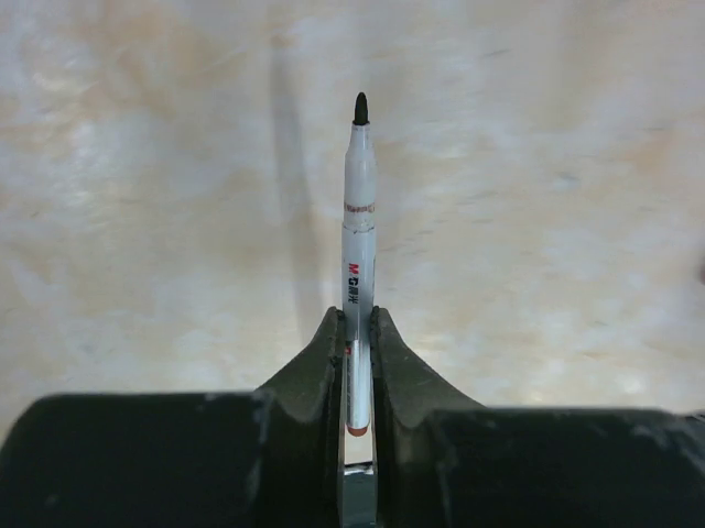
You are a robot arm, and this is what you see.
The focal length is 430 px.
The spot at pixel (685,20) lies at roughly fifteen centimetres from the camera.
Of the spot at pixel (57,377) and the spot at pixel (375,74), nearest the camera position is the spot at pixel (375,74).
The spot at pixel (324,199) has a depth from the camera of sixteen centimetres.
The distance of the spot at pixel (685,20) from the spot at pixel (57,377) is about twenty-eight centimetres.
